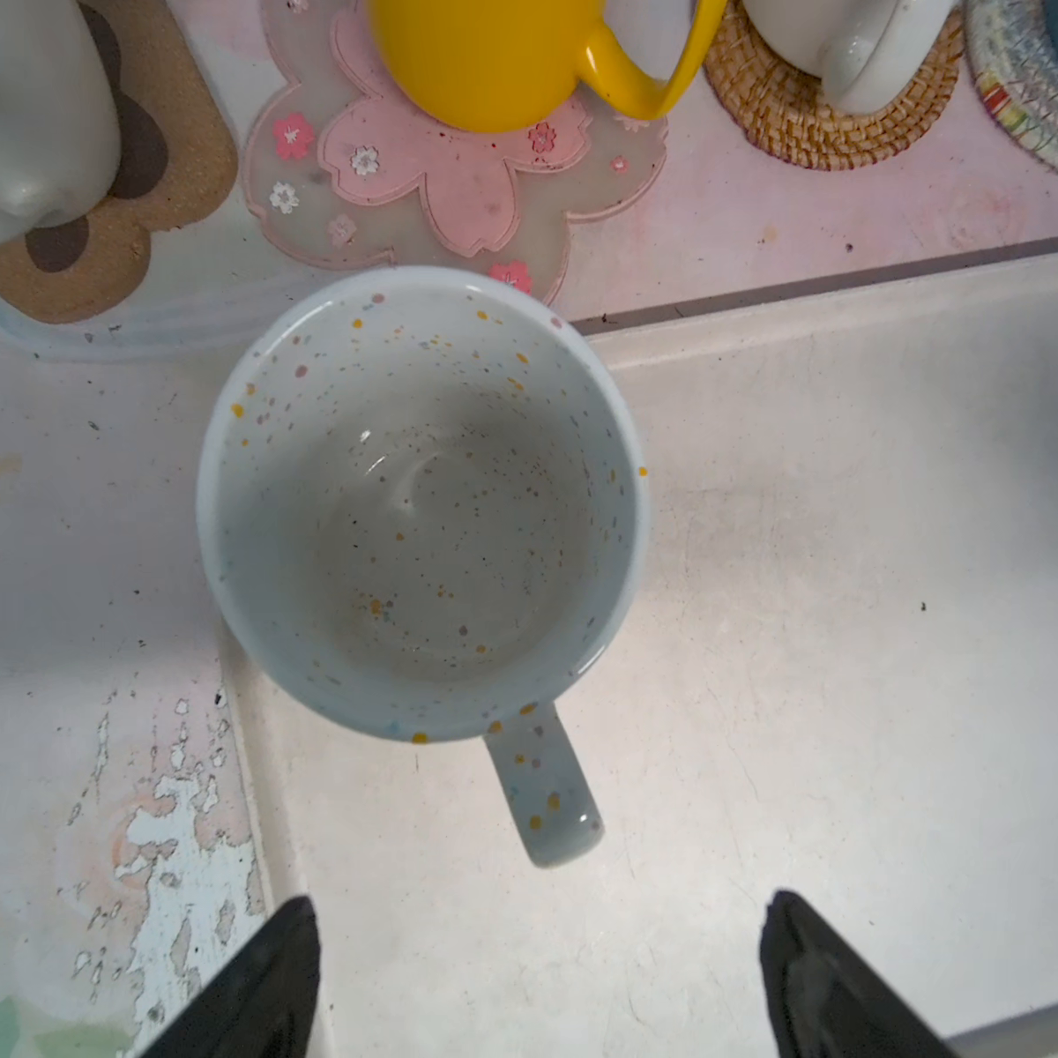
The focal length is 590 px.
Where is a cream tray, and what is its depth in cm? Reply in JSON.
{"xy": [905, 642], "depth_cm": 22.4}
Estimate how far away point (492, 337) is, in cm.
14.1
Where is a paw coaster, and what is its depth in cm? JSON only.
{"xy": [80, 266], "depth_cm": 20.0}
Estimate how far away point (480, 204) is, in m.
0.216
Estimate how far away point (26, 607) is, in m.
0.199
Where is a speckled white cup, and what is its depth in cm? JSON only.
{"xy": [419, 513], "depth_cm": 20.5}
